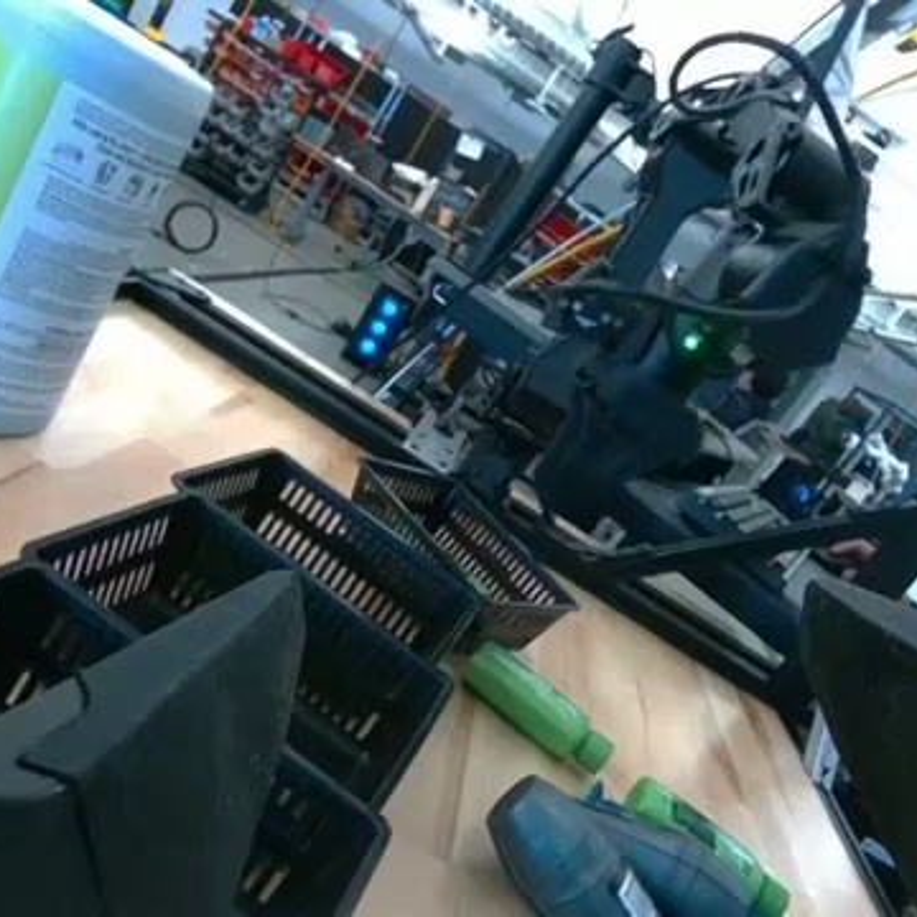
In the wrist camera image, the vertical offset of the green bottle at <500, 676> from the gripper's pointing line is 24 centimeters down.
Ignoring sideways offset, the green bottle at <500, 676> is ahead of the fingertips along the approach axis by 33 centimeters.
